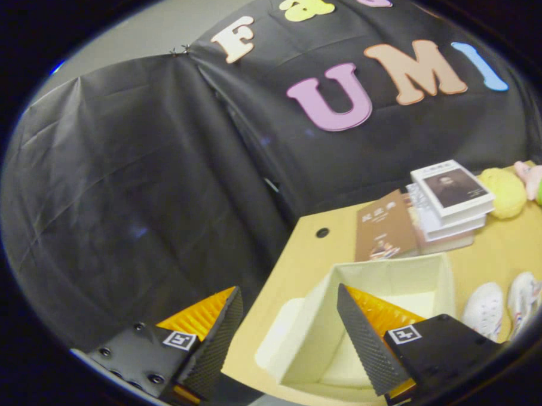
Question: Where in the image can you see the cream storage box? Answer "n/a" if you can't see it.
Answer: (380, 277)

